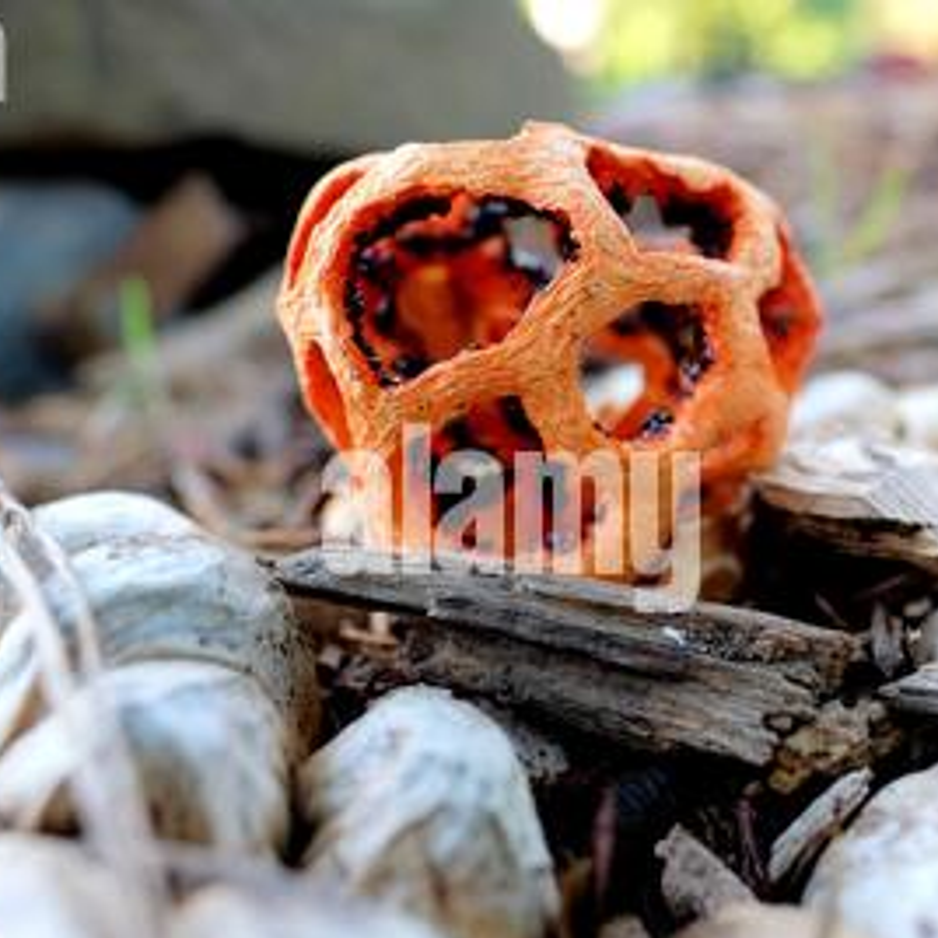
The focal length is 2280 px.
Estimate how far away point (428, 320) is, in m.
0.301
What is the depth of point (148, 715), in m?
0.212
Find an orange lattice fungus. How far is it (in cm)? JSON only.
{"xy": [547, 337], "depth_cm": 25.1}
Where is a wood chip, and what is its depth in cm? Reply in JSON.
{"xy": [593, 656], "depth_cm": 24.6}
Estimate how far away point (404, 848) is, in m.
0.213
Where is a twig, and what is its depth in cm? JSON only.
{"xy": [96, 764], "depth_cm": 20.6}
